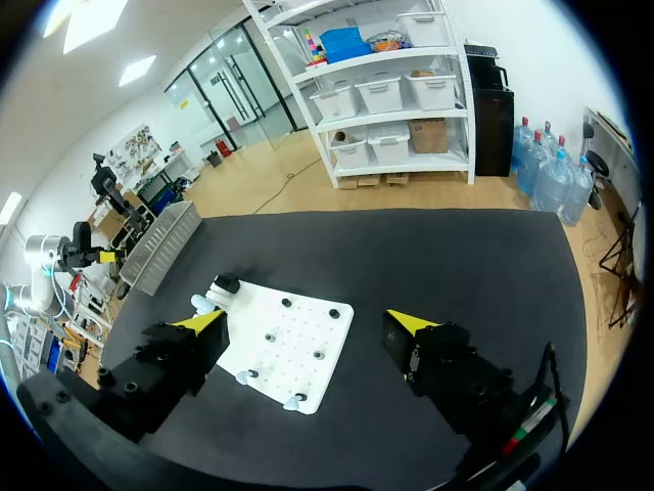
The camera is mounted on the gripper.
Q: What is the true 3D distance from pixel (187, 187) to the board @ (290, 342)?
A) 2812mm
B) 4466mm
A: B
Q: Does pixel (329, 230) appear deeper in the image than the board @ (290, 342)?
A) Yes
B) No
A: A
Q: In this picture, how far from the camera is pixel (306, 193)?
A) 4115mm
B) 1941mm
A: B
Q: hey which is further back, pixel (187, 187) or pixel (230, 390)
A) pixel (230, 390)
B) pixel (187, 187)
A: B
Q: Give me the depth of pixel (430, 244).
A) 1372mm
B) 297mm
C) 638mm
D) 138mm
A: B
